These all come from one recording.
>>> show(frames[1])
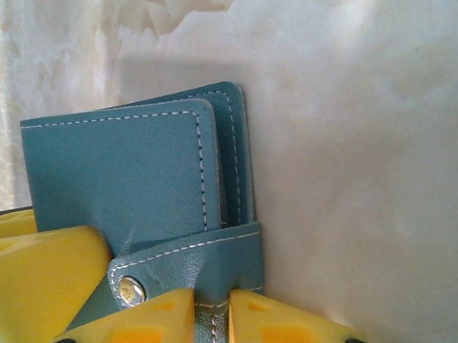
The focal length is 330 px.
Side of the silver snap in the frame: left.
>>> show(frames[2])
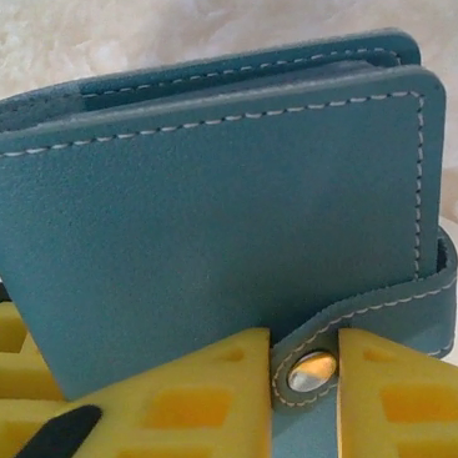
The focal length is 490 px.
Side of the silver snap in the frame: right.
